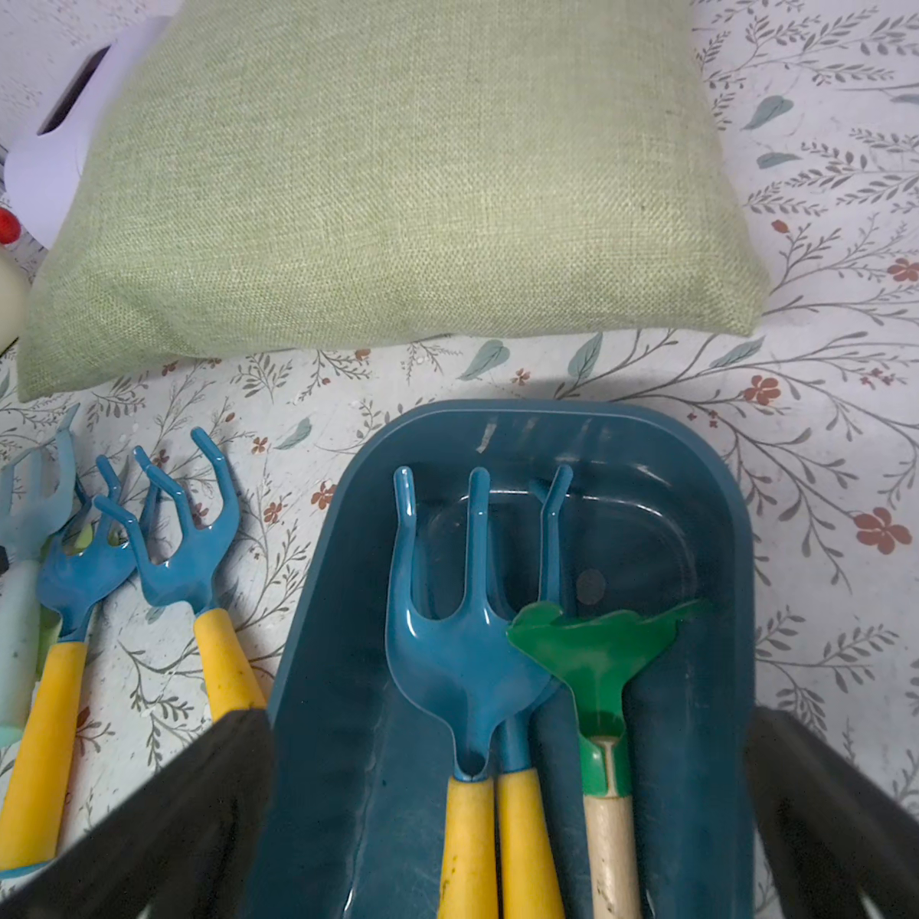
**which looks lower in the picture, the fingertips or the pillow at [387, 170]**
The fingertips are lower in the picture.

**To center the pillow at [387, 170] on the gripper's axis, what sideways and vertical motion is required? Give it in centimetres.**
Move 5.3 cm left and 9.0 cm up.

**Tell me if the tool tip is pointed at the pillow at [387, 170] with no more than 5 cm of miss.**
nope

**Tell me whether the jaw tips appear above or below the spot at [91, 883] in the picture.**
In the picture, the jaw tips are above the spot at [91, 883].

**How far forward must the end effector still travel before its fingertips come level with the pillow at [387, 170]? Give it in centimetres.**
Something like 18.5 cm.

